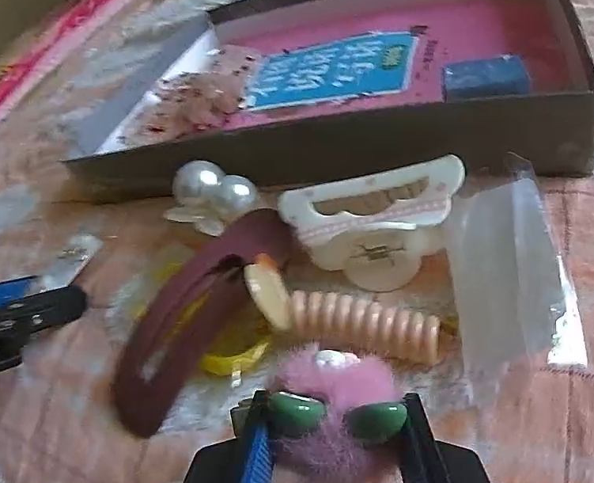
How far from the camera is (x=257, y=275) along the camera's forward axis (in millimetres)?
170

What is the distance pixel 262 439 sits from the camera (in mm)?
96

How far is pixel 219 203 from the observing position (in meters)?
0.211

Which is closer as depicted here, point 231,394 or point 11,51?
point 231,394

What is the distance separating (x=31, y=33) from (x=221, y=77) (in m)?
1.400

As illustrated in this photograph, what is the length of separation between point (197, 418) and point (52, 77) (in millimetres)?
678

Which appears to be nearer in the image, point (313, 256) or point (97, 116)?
point (313, 256)

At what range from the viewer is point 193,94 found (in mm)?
300

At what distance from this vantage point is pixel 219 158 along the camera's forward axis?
0.237 metres

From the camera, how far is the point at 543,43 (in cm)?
25.3

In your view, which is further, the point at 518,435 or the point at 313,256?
the point at 313,256

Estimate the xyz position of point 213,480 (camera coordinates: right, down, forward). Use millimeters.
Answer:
(-15, 42, 78)

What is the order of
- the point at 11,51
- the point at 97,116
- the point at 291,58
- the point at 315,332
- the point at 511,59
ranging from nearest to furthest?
1. the point at 315,332
2. the point at 511,59
3. the point at 97,116
4. the point at 291,58
5. the point at 11,51

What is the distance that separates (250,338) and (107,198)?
0.544 feet

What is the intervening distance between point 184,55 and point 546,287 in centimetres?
35.6

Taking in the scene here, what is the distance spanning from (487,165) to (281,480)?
151mm

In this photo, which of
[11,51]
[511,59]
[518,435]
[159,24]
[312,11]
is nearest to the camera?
[518,435]

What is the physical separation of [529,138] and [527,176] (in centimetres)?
1.9

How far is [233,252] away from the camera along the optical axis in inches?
7.74

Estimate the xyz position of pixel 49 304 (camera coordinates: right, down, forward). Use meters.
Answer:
(-0.126, 0.029, 0.222)

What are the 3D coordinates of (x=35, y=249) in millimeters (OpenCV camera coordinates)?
(-181, 2, 300)

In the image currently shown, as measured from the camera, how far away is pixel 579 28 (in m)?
0.193

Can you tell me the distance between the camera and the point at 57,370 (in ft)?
0.725
